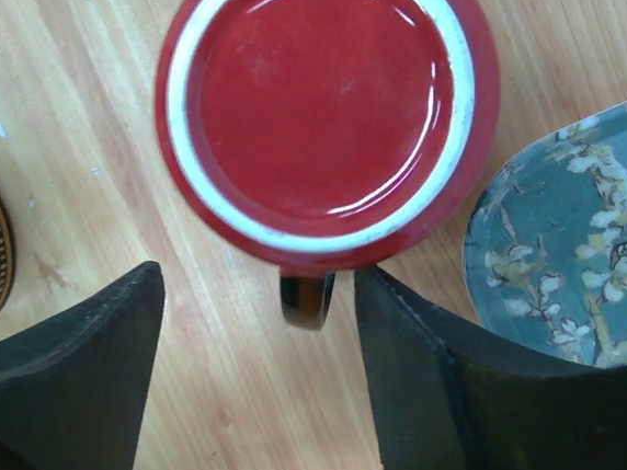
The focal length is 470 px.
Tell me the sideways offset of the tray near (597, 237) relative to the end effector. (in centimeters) Right 12.9 centimeters
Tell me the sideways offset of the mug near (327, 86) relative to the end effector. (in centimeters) Right 2.1 centimeters
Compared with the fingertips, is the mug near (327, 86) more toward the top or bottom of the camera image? Top
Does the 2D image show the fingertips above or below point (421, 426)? Above
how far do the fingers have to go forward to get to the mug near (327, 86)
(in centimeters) ~1.0 centimeters
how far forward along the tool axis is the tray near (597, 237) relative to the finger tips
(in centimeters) ~2.3 centimeters
